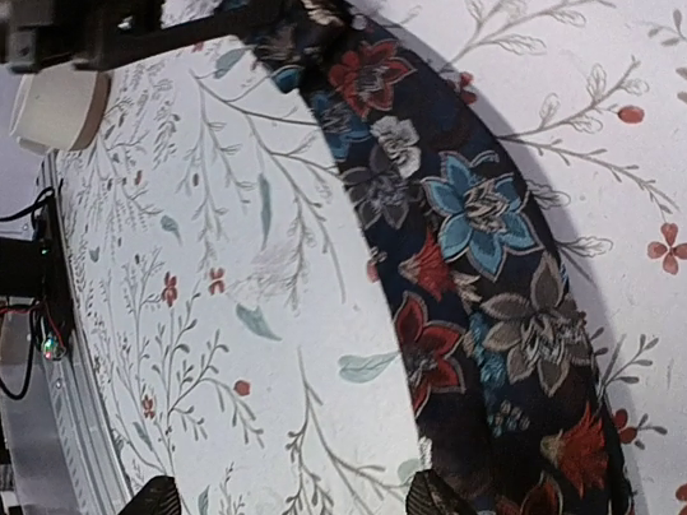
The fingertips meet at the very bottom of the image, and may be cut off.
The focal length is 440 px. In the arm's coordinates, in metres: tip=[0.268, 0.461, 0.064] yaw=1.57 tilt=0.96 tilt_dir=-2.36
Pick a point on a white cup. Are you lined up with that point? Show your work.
White cup: at (60, 103)
Where the gripper would land if it went straight down: (409, 447)
Error right in the image: about -0.293 m
Error up in the image: about 0.250 m
Image right, in the arm's axes = (cos(yaw), sin(yaw)) = (cos(1.57), sin(1.57)) = (0.001, 1.000)
Image up, in the arm's axes = (-sin(yaw), cos(yaw)) = (-1.000, 0.001)
Move = error right * image right + error up * image up = -0.293 * (0.001, 1.000) + 0.250 * (-1.000, 0.001) = (-0.250, -0.293) m
New position = tip + move = (0.268, 0.461) + (-0.250, -0.293) = (0.018, 0.168) m
Length of the move = sqrt((-0.250)^2 + (-0.293)^2) = 0.385 m
Lined up (within 0.02 m)? 0.385 >= 0.02, so no
